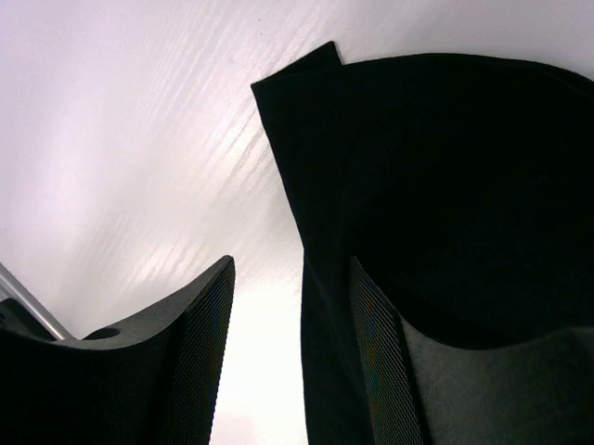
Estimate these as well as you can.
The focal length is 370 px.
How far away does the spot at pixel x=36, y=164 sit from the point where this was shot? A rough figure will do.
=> 24 centimeters.
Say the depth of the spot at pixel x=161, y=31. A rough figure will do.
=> 17 centimeters.
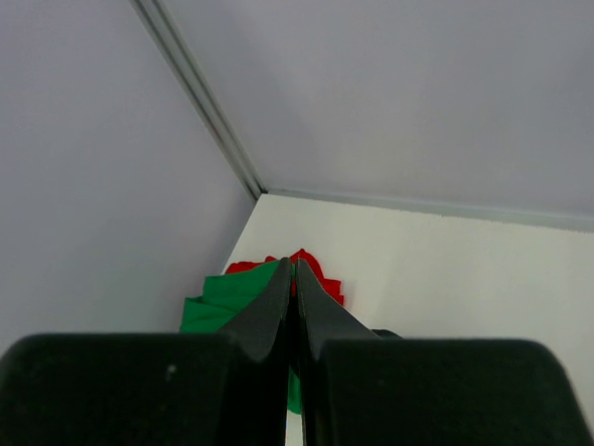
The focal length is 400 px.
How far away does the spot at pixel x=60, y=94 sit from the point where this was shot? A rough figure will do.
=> 47 centimeters.
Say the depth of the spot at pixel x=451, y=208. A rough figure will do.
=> 68 centimeters.
